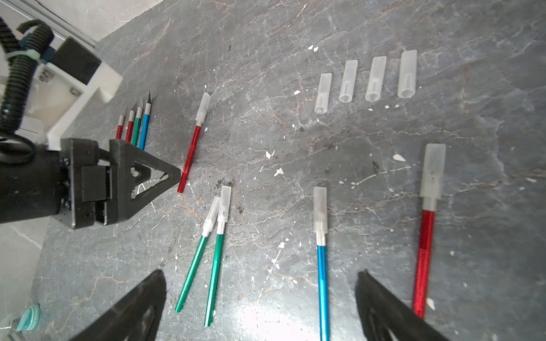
I'm wondering how far the spot at 432,87 is from the spot at 262,208.
[A] 10.3 centimetres
[B] 18.9 centimetres
[B]
Can you see whether the spot at 182,141 or the spot at 262,208 is farther from the camera?
[A] the spot at 182,141
[B] the spot at 262,208
[A]
Checking: how far is the spot at 117,142 from my camera right now?
[A] 23.9 centimetres
[B] 16.4 centimetres
[C] 34.8 centimetres
[B]
Work out how far the spot at 182,141 is from the spot at 91,314.
[A] 31.3 centimetres
[B] 65.9 centimetres
[A]
What is the distance between the camera and the spot at 446,155?
[A] 7.1 centimetres
[B] 15.3 centimetres
[B]
Please compare the spot at 91,314 and the spot at 432,87 and say which is nearer to the camera.
[A] the spot at 432,87
[B] the spot at 91,314
[A]
i need the depth for the spot at 309,120
[A] 34.2 centimetres
[B] 21.1 centimetres
[B]
